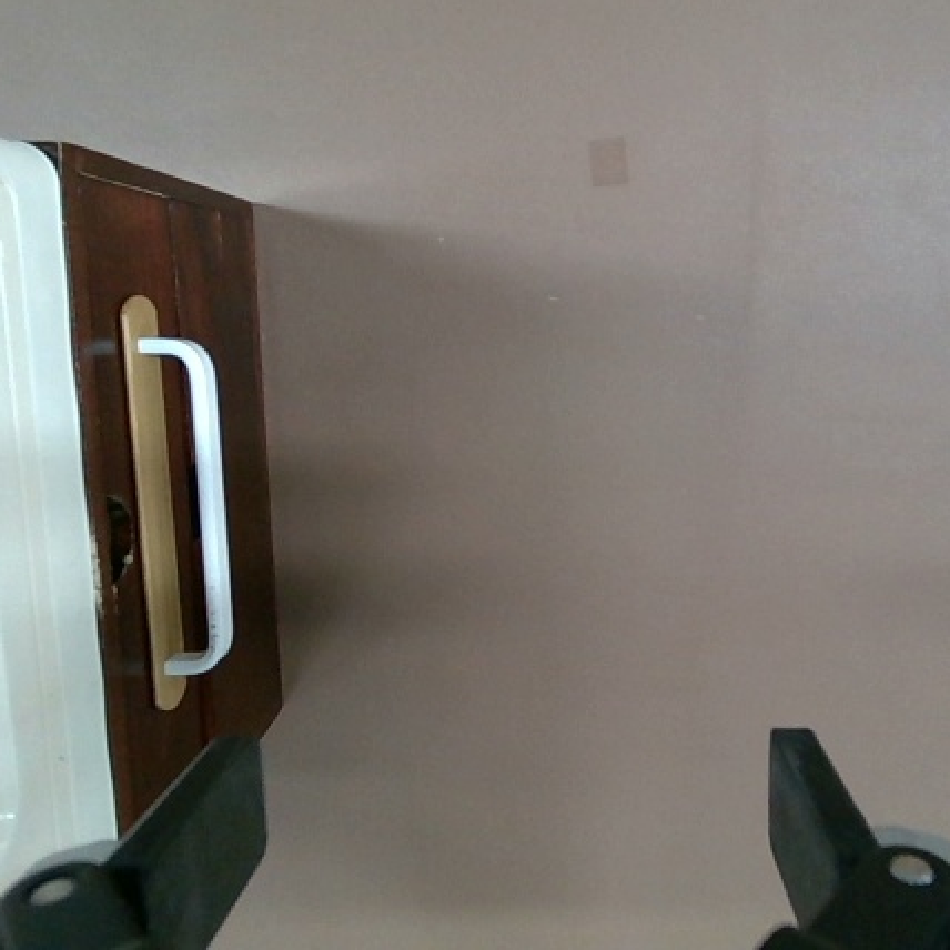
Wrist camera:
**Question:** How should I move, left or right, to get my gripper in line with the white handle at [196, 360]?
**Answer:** left

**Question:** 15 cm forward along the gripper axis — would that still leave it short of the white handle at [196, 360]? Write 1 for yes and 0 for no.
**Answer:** 1

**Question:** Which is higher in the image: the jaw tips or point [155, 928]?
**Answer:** the jaw tips

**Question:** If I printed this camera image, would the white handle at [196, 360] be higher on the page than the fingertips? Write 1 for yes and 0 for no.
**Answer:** 1

